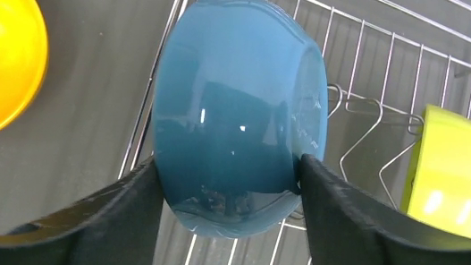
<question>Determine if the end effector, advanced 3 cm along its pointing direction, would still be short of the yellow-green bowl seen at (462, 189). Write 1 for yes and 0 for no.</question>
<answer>0</answer>
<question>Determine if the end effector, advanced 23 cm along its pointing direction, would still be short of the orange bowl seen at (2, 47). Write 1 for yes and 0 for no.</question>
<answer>0</answer>
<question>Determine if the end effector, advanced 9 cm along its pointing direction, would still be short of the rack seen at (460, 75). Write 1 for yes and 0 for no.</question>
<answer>1</answer>
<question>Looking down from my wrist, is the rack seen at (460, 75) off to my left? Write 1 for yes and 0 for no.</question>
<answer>0</answer>
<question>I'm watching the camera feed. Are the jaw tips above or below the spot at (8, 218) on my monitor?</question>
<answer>Above.</answer>
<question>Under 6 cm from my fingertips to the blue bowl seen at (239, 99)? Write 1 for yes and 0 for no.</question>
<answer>1</answer>
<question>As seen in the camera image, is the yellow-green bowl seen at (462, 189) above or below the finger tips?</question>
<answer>Below.</answer>
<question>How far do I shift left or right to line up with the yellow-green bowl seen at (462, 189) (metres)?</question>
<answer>0.133 m to the right.</answer>
